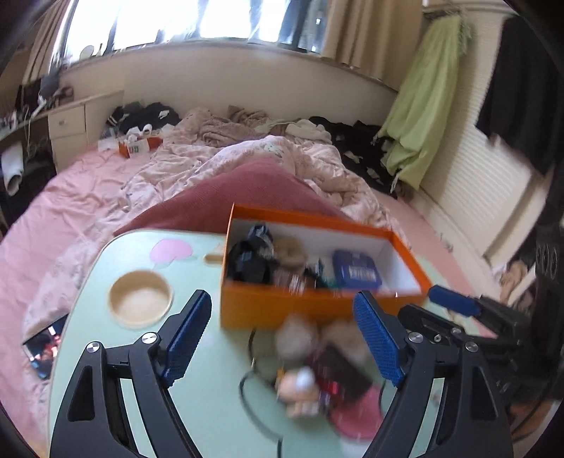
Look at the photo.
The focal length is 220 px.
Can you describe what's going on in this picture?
Black gripper fingers reach toward a pale green tabletop holding an open orange-sided box full of small items, with a rumpled pink bed, hanging clothes and a bright window behind.
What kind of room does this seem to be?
It looks like a bedroom, with a messy bed below a curtained window.
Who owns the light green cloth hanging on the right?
The photo can't tell me who owns that cloth.
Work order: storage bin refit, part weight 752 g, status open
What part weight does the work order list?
The work order lists a part weight of 752 g.
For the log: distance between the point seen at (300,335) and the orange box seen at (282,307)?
1.1 in
